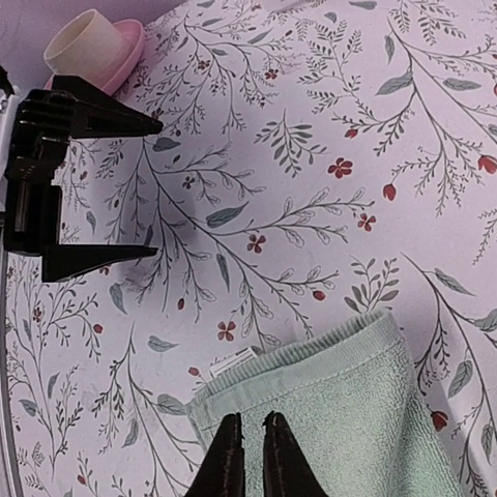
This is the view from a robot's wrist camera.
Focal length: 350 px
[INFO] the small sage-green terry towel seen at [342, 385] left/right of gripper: right
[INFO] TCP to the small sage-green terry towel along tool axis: 5.0 cm
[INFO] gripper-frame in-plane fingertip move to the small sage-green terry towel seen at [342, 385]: 4.4 cm right / 4.0 cm down
